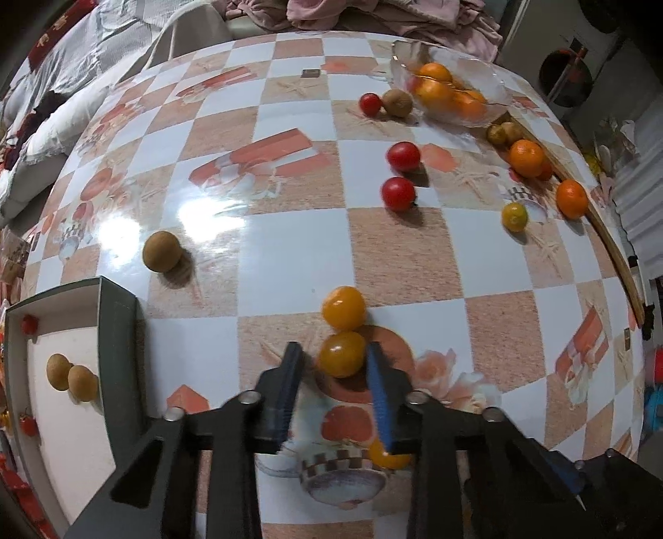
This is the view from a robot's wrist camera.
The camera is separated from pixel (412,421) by 2.8 inches.
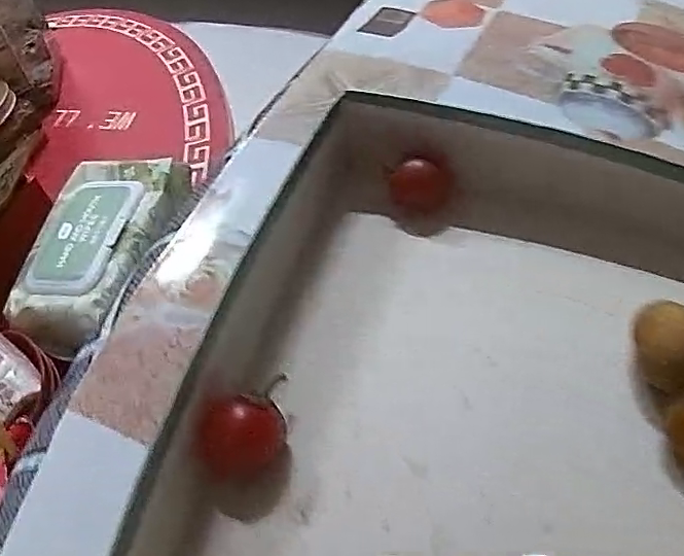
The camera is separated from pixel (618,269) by 7.9 inches.
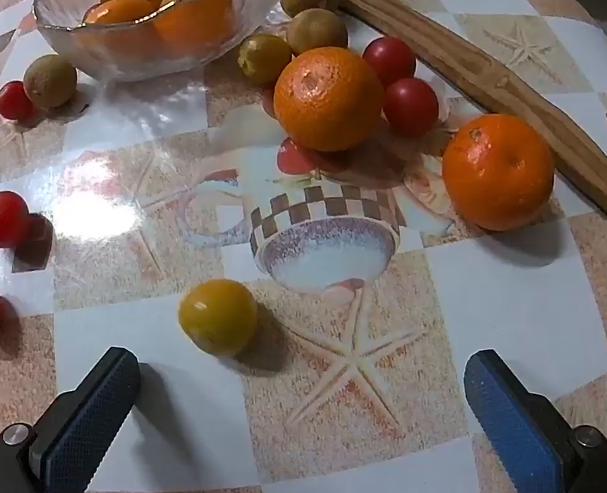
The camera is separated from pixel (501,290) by 4.8 inches.
